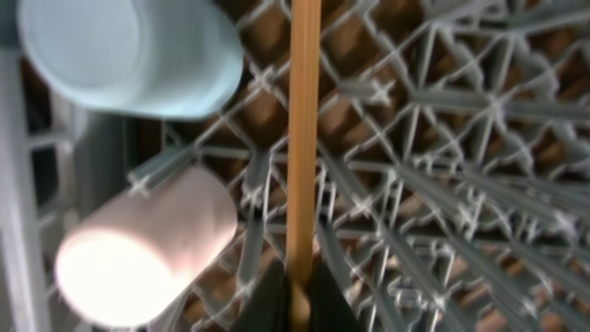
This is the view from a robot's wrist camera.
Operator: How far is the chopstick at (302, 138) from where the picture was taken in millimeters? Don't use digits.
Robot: Seventy-five millimetres.
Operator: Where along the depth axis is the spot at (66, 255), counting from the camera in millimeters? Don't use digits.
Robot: One hundred thirty-four millimetres.
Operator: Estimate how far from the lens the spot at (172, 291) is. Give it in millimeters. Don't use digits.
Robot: One hundred forty-three millimetres.
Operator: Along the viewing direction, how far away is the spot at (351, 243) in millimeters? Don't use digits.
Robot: Two hundred forty-one millimetres.
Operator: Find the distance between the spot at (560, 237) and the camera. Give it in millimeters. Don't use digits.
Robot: Two hundred thirty-nine millimetres.
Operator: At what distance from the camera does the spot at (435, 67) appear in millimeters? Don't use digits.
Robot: Two hundred twelve millimetres.
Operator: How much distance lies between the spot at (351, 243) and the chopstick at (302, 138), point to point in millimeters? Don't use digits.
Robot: One hundred eighty-five millimetres.
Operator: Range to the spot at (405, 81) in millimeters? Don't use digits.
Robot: Two hundred five millimetres.
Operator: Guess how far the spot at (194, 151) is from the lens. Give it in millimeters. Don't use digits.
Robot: Two hundred eleven millimetres.
